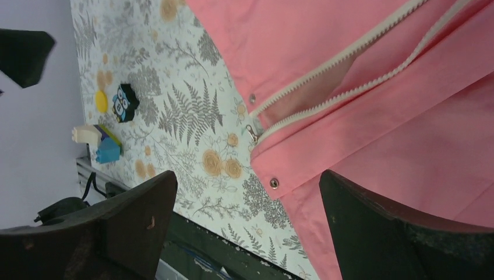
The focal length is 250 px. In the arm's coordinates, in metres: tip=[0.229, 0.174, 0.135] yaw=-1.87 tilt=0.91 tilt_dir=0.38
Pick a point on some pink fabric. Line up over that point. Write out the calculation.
Pink fabric: pixel (405, 140)
Spot straight below the gripper: (320, 143)
Offset right in the picture ~ 0.065 m
Offset up in the picture ~ 0.010 m
Picture right, in the arm's axes = (cos(yaw), sin(yaw)) = (cos(-1.87), sin(-1.87)) = (-0.295, -0.956)
Picture up, in the arm's axes = (-sin(yaw), cos(yaw)) = (0.956, -0.295)
Move = offset right * picture right + offset up * picture up = 0.065 * (-0.295, -0.956) + 0.010 * (0.956, -0.295) = (-0.010, -0.065) m
Target = tip + move = (0.229, 0.174) + (-0.010, -0.065) = (0.219, 0.109) m
Length of the move = sqrt((-0.010)**2 + (-0.065)**2) = 0.066 m
Lined up already (within 0.02 m)? 0.066 >= 0.02, so no
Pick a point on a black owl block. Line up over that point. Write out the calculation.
Black owl block: pixel (126, 101)
Spot straight below the gripper: (320, 143)
Offset right in the picture ~ -0.375 m
Offset up in the picture ~ 0.028 m
Picture right, in the arm's axes = (cos(yaw), sin(yaw)) = (cos(-1.87), sin(-1.87)) = (-0.295, -0.956)
Picture up, in the arm's axes = (-sin(yaw), cos(yaw)) = (0.956, -0.295)
Move = offset right * picture right + offset up * picture up = -0.375 * (-0.295, -0.956) + 0.028 * (0.956, -0.295) = (0.137, 0.350) m
Target = tip + move = (0.229, 0.174) + (0.137, 0.350) = (0.366, 0.524) m
Length of the move = sqrt(0.137**2 + 0.350**2) = 0.376 m
Lined up already (within 0.02 m)? 0.376 >= 0.02, so no
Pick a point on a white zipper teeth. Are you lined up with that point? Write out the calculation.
White zipper teeth: pixel (424, 42)
Spot straight below the gripper: (320, 143)
Offset right in the picture ~ 0.071 m
Offset up in the picture ~ 0.078 m
Picture right, in the arm's axes = (cos(yaw), sin(yaw)) = (cos(-1.87), sin(-1.87)) = (-0.295, -0.956)
Picture up, in the arm's axes = (-sin(yaw), cos(yaw)) = (0.956, -0.295)
Move = offset right * picture right + offset up * picture up = 0.071 * (-0.295, -0.956) + 0.078 * (0.956, -0.295) = (0.054, -0.091) m
Target = tip + move = (0.229, 0.174) + (0.054, -0.091) = (0.283, 0.083) m
Length of the move = sqrt(0.054**2 + (-0.091)**2) = 0.106 m
Lined up (within 0.02 m)? 0.106 >= 0.02, so no
